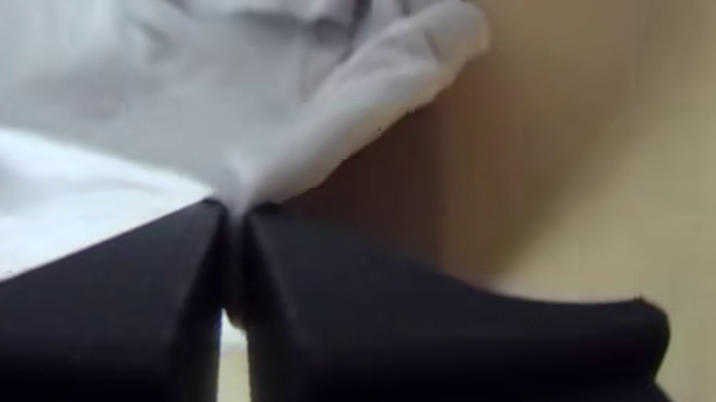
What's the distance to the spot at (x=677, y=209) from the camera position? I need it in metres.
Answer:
0.26 m
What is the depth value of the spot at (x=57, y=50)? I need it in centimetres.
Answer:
37 cm
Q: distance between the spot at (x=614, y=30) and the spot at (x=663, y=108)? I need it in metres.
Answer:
0.04 m
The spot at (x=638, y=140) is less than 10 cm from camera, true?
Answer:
no
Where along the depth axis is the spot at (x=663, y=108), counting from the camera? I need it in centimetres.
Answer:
26 cm
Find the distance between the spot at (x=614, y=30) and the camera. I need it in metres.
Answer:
0.27 m
